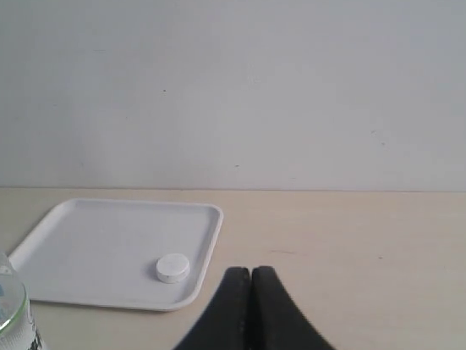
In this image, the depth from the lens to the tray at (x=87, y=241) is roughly 22.6 inches.
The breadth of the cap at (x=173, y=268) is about 1.7 inches.
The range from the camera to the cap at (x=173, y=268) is 19.8 inches.
